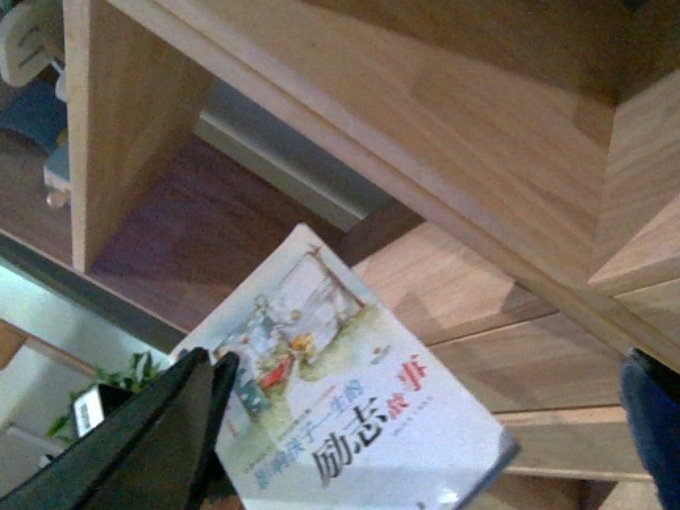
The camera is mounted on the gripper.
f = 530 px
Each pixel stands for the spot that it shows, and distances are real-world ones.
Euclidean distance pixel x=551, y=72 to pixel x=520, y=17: 1.9 inches
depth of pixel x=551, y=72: 14.7 inches
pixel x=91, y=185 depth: 21.3 inches
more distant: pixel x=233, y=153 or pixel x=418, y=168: pixel x=233, y=153
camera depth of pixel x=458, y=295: 18.1 inches
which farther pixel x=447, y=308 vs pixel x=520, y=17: pixel x=447, y=308
